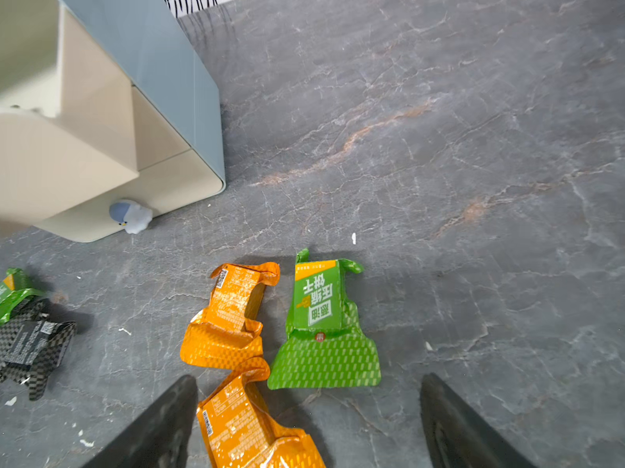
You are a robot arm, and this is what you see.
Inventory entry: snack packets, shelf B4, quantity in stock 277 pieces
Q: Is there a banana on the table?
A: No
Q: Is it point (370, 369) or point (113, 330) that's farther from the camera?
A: point (113, 330)
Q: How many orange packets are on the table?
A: Two
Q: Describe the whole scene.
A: Several small wrapped packets in orange, green and black lie on a dark grey marbled surface. A pale blue and cream box-like object stands in the upper left corner. Two dark, blurry gripper fingers reach in from the bottom edge.
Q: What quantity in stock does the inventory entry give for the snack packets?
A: 277 pieces
